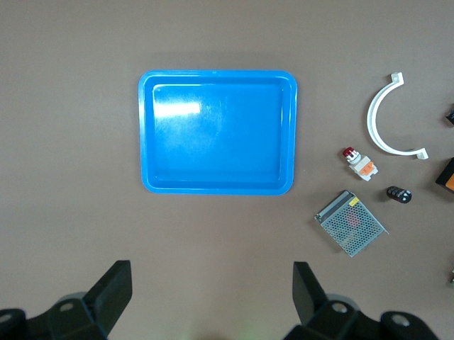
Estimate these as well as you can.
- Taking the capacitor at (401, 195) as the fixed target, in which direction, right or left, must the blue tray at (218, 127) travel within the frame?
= right
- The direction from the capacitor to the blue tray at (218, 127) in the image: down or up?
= up
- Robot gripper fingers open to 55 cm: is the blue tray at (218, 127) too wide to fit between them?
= No.
